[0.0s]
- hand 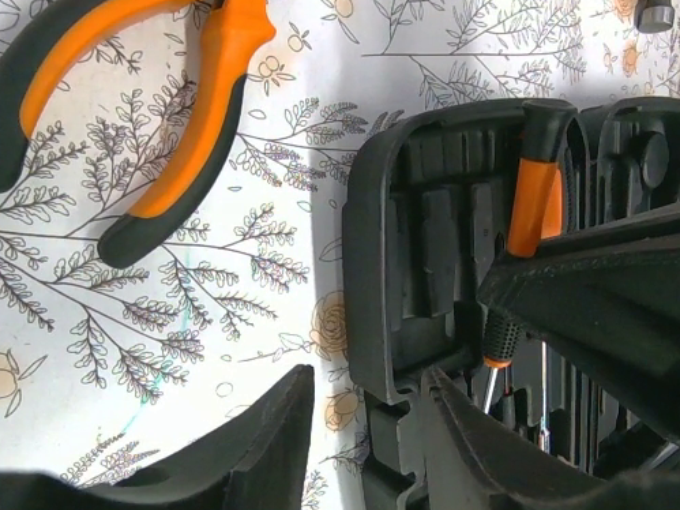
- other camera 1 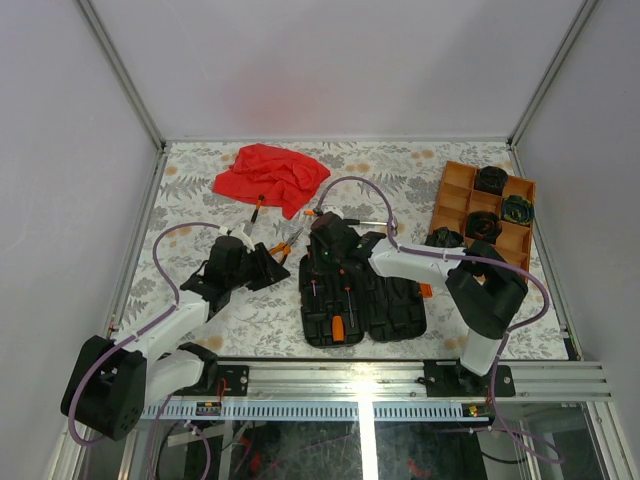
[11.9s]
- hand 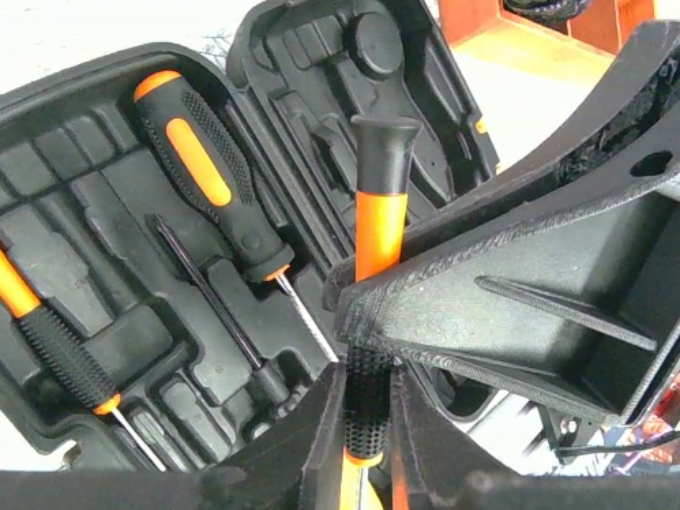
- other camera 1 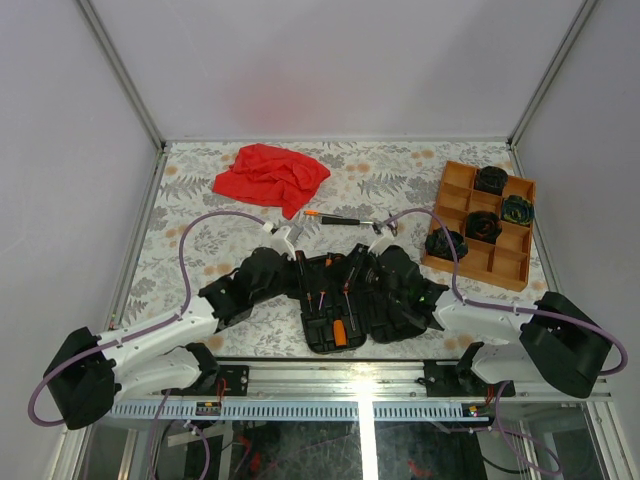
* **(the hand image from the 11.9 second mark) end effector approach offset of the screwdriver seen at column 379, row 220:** 0.011 m
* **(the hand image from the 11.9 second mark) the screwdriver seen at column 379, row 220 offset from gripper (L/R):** right 0.004 m
